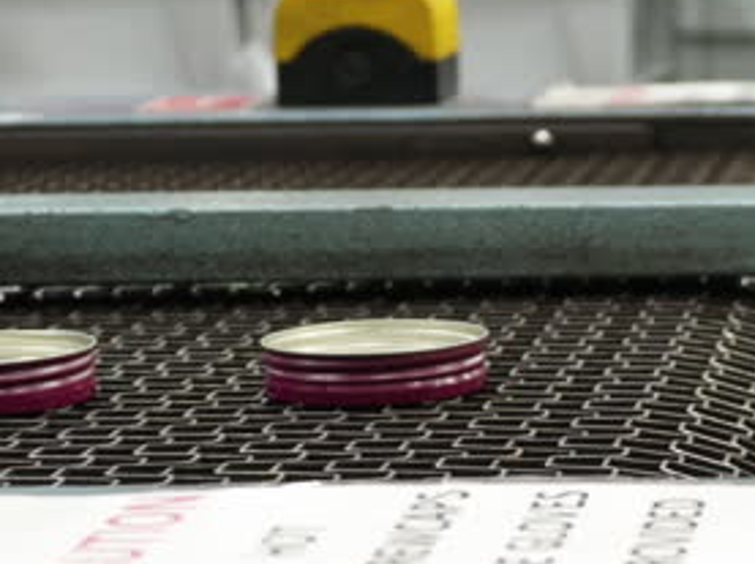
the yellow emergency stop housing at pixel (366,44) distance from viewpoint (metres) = 1.3
